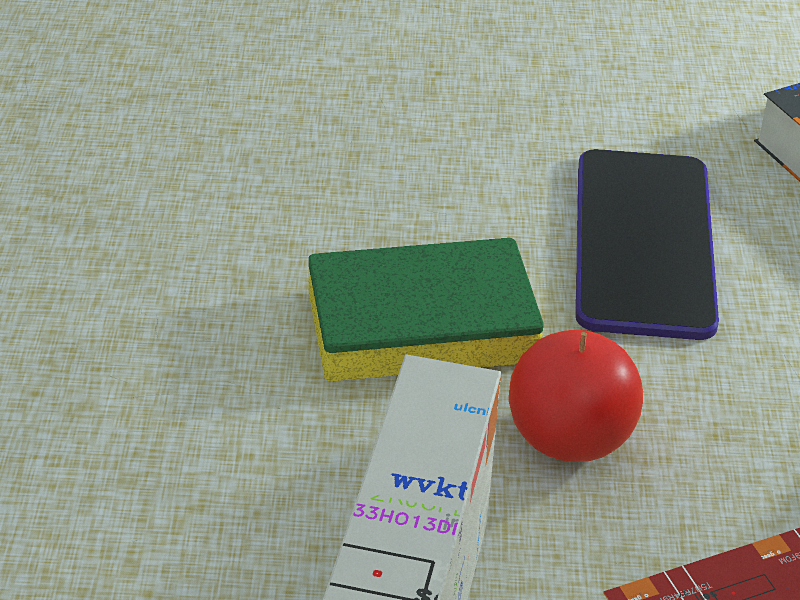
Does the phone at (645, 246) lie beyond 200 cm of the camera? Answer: No
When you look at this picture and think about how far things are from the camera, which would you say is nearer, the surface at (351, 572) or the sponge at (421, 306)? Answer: The surface at (351, 572)
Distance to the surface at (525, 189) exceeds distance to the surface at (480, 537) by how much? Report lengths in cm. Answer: Approx. 20.7 cm
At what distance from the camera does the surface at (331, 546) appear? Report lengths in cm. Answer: Approx. 73.0 cm
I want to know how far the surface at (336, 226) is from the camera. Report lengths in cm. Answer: Approx. 89.8 cm
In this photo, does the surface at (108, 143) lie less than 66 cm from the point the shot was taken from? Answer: No
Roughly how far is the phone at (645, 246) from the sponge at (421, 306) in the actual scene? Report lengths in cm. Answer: Approx. 14.1 cm
